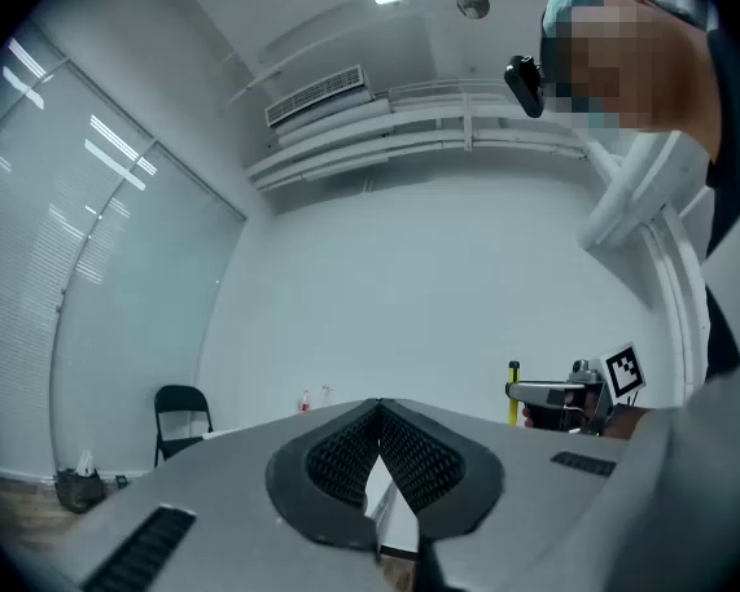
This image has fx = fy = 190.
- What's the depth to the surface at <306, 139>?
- 54.8 in
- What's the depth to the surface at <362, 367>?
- 43.5 in
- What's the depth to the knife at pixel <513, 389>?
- 8.7 in
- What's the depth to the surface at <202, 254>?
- 53.6 in
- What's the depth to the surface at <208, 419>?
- 45.2 in
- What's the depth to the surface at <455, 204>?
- 53.0 in
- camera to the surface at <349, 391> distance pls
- 42.1 in
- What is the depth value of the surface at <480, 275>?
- 42.7 in
